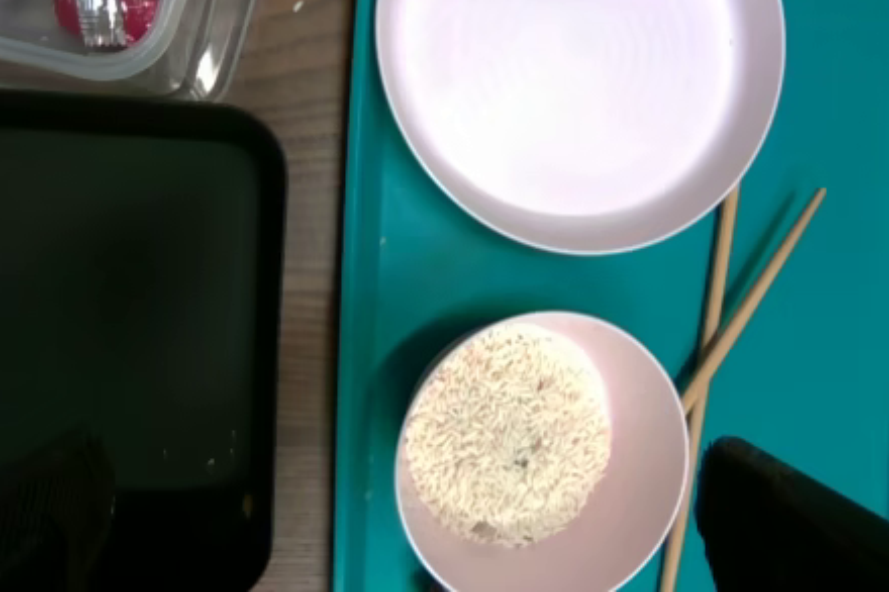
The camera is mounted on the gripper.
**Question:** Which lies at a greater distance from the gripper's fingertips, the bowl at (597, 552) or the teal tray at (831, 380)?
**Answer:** teal tray

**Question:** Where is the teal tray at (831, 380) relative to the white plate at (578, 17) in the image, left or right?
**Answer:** right

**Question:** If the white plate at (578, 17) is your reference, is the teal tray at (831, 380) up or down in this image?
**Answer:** down

